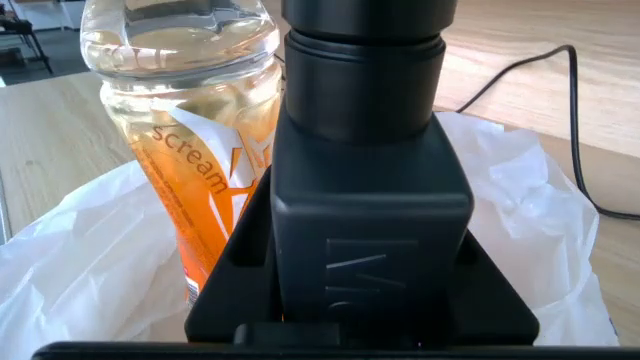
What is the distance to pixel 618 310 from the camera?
0.19 meters

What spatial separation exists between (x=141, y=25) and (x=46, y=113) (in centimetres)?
59.2

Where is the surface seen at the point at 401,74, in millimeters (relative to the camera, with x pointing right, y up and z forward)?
(15, 19, 59)

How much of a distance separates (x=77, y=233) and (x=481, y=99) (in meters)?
0.41

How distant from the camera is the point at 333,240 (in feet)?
0.20

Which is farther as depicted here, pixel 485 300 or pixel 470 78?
pixel 470 78

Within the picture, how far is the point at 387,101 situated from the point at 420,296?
0.140 ft

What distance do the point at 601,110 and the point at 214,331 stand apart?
39.2 centimetres

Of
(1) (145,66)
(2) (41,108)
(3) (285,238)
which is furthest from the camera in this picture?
(2) (41,108)

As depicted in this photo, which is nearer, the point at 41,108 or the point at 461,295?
the point at 461,295

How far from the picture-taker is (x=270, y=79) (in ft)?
0.36

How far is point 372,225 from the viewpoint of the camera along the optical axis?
0.195 feet

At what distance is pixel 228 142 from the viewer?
0.11 m

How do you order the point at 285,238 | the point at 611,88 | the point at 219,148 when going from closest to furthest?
the point at 285,238 < the point at 219,148 < the point at 611,88

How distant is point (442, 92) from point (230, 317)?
0.42 meters

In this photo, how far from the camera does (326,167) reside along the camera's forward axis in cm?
6.4

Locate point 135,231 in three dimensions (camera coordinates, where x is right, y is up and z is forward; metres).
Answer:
(-0.108, -0.031, 0.191)

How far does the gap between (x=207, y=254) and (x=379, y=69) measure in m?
0.11

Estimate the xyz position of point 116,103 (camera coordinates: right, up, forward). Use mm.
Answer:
(-60, 22, 97)

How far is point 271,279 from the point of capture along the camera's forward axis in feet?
0.25

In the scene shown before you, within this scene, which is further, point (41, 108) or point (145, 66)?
point (41, 108)

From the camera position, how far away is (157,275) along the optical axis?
19.9 cm

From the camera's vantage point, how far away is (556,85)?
328 millimetres
